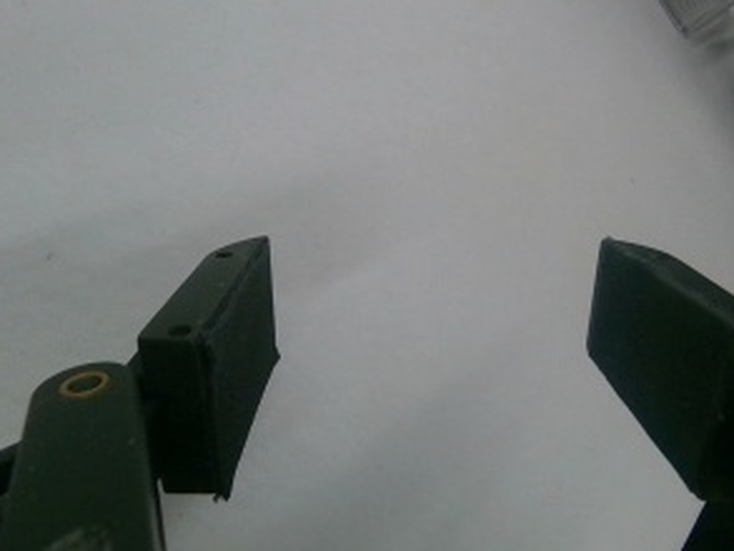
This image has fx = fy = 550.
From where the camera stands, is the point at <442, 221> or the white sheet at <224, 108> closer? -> white sheet at <224, 108>
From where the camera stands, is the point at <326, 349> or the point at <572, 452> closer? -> point at <326, 349>
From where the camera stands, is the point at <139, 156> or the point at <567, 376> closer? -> point at <139, 156>
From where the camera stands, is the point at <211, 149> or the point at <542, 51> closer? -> point at <211, 149>
